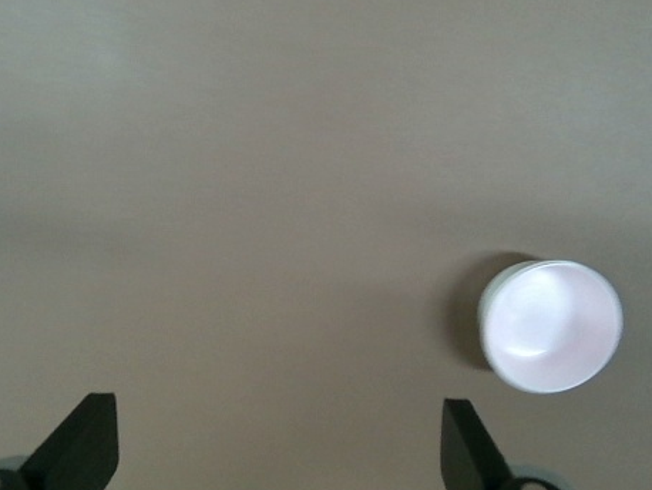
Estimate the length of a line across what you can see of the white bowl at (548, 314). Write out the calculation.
Actual span ~ 12.4 cm
Edge pixels: (481, 326), (621, 326)
Span in pixels = 621 - 481 = 140 px
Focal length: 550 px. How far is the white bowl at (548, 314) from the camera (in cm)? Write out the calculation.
Distance = focal length * actual span / span in pixels = 550 * 12.4 / 140 = 48.7 cm
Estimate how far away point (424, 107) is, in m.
0.490
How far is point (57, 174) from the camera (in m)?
0.491
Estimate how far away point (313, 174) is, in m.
0.498
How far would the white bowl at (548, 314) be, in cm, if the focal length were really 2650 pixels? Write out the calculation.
Distance = focal length * actual span / span in pixels = 2650 * 12.4 / 140 = 234.7 cm
